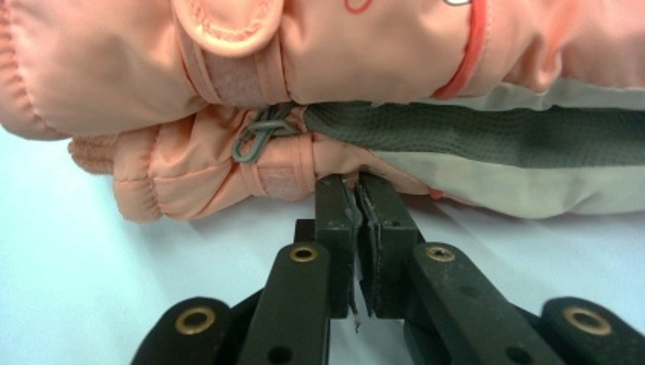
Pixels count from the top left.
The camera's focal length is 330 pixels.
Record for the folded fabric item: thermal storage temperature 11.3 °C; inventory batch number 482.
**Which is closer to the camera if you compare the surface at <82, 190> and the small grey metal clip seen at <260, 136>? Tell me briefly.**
Closer: the small grey metal clip seen at <260, 136>

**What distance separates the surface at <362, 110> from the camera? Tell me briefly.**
About 9.3 centimeters from the camera.

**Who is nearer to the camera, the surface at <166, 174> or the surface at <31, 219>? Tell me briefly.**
the surface at <166, 174>

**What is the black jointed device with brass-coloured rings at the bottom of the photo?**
A robotic gripper

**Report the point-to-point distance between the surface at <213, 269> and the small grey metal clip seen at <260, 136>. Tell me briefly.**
approx 5.8 centimeters

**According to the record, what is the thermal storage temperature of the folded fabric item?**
The recorded thermal storage temperature of the folded fabric item is 11.3 °C.

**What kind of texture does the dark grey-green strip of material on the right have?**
A fine mesh-like texture

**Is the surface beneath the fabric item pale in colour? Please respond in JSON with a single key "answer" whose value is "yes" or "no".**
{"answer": "yes"}

